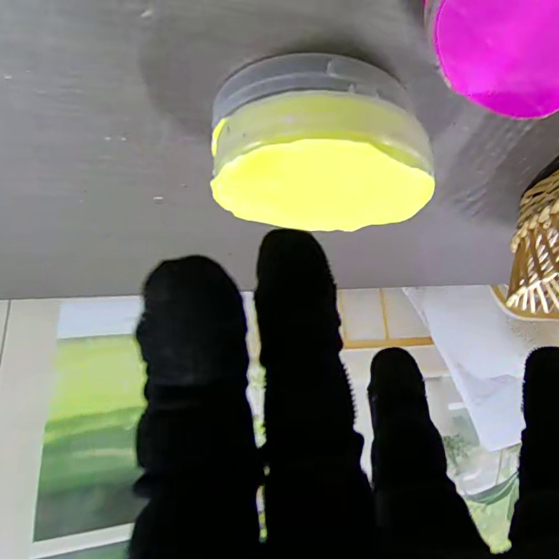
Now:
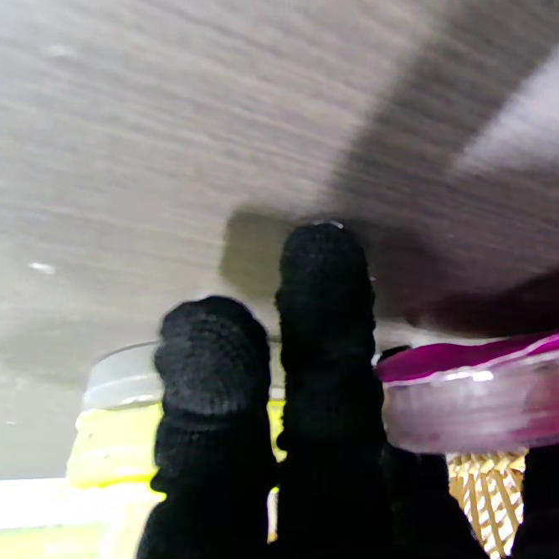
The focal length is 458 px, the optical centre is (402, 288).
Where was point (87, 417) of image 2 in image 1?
[219, 130]
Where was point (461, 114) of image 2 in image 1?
out of view
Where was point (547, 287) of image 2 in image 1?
out of view
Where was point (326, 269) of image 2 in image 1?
moved
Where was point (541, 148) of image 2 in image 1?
out of view
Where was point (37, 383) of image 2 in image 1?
[175, 133]
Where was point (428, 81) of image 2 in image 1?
out of view
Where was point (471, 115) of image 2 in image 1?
out of view
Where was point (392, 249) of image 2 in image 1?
out of view
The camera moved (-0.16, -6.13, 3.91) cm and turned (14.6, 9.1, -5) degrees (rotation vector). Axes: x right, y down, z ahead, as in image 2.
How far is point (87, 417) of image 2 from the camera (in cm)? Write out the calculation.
In image 1: (219, 130)
Lens distortion: small
With the camera's turn undone = (219, 130) rotated by (-14.6, -9.1, 5) degrees = (152, 227)
Parallax in y = 227 − 417 = -190 px
Pixels from centre = 227 − 288 = -61 px
Depth = (focal length × move down − pixels from centre × move ahead) ÷ parallax = (458 × (-6.13) − (-61) × 3.91) ÷ (-190) = (-2807.54 − (-238.51)) ÷ (-190) = -2569.03 ÷ (-190) = 13.5 cm
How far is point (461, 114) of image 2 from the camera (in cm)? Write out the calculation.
In image 1: out of view, so can't triangulate
Estimated depth ≈ 6.9 cm
